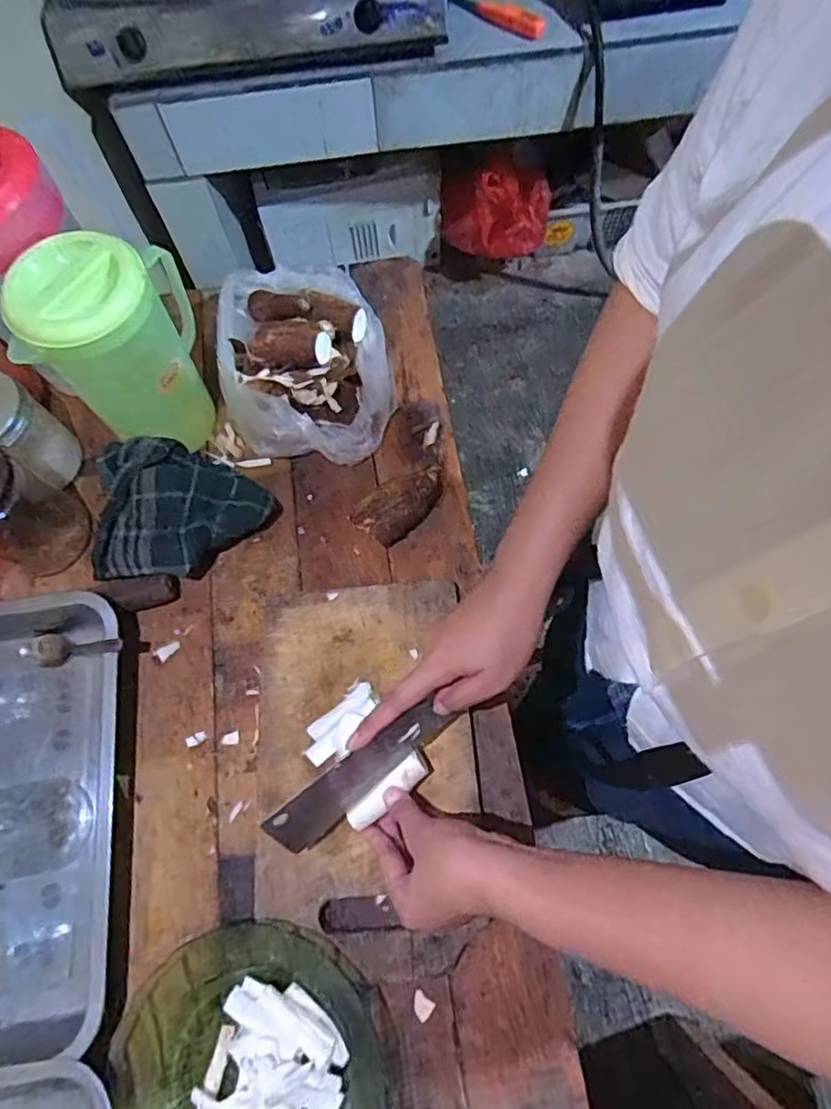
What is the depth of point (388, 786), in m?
0.452
